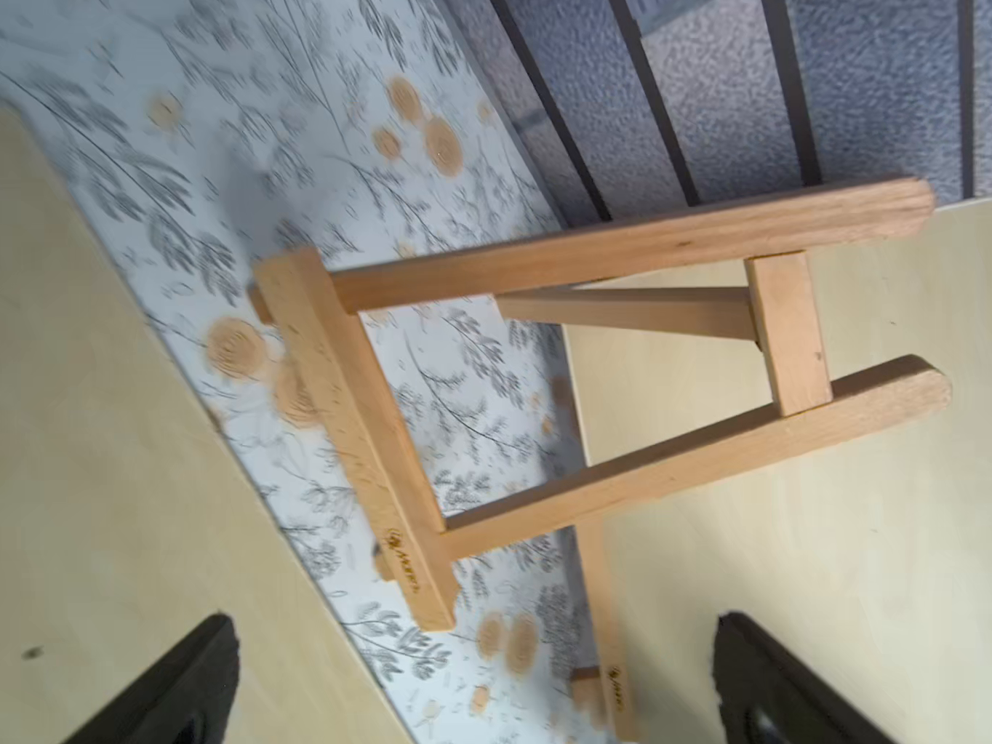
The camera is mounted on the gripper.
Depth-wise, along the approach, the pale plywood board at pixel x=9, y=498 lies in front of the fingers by 6.9 cm.
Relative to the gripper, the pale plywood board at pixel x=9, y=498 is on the left.
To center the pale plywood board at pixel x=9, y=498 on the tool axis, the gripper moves 16.0 cm to the left and 3.0 cm down.
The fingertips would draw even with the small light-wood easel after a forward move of 9.3 cm.
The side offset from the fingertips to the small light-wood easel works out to 13.1 cm to the right.
